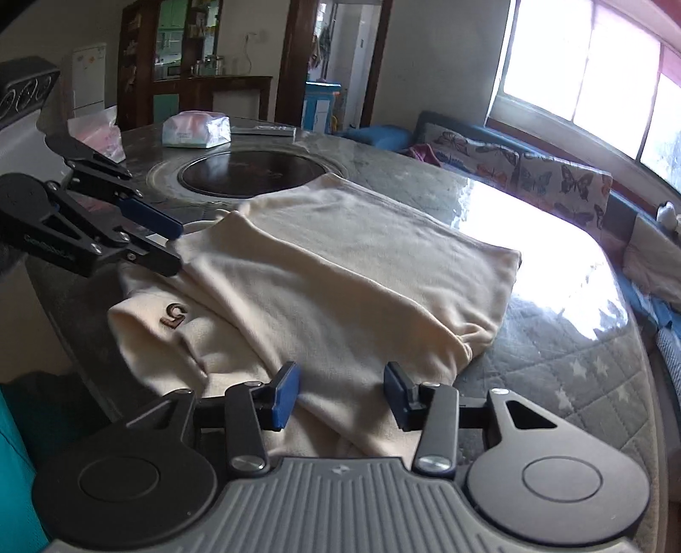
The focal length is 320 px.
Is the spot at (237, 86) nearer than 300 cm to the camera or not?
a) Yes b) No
a)
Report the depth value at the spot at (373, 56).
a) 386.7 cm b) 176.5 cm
b)
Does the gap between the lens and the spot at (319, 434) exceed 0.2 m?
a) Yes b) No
b)
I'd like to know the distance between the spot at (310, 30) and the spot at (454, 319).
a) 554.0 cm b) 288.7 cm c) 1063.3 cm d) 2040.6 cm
b)
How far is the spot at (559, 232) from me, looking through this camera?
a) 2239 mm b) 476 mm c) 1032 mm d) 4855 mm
b)
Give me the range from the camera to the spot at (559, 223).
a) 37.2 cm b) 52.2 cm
b)
